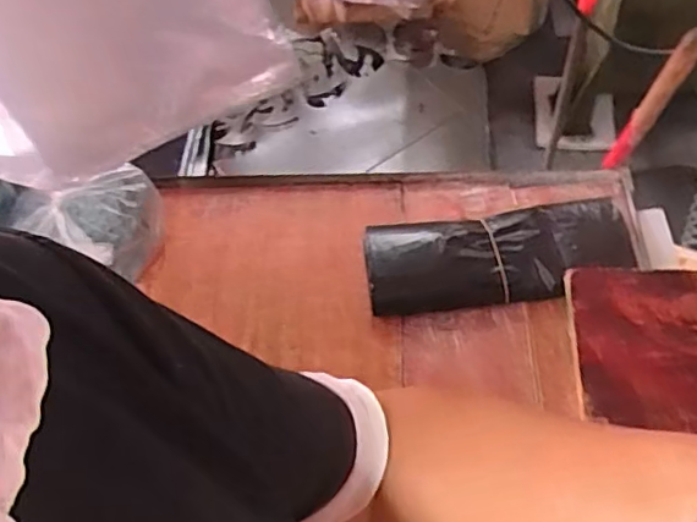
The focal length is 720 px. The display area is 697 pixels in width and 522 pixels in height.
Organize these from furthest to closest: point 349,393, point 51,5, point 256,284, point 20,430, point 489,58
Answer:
point 489,58 > point 256,284 > point 51,5 > point 349,393 > point 20,430

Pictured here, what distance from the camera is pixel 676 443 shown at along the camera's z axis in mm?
346

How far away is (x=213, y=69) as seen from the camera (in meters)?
0.537

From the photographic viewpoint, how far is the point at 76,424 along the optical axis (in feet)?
0.710

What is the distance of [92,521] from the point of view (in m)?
0.204

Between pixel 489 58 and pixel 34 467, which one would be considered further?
pixel 489 58

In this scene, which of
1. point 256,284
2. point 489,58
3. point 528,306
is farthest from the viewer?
point 489,58

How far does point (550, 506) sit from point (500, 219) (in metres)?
0.558

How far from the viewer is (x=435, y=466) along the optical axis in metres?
0.353

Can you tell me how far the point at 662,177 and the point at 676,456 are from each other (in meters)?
1.597

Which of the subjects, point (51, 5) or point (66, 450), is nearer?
point (66, 450)

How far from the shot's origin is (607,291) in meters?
0.562

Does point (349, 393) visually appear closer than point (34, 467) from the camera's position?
No

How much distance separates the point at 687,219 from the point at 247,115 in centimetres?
106.7

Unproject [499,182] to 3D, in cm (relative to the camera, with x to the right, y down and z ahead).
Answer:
(19.6, -10.2, 93.0)

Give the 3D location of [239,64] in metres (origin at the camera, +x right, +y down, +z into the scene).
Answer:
(-0.082, -0.148, 0.538)

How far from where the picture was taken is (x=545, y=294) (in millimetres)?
811

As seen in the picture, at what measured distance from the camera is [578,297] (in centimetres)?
56.4

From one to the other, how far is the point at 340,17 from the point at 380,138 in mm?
561

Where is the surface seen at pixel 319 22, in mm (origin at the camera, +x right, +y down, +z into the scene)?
(-86, -711, 2134)

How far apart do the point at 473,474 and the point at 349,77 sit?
1559 mm

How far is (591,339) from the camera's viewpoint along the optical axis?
1.777 feet

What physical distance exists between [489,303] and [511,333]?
0.041m
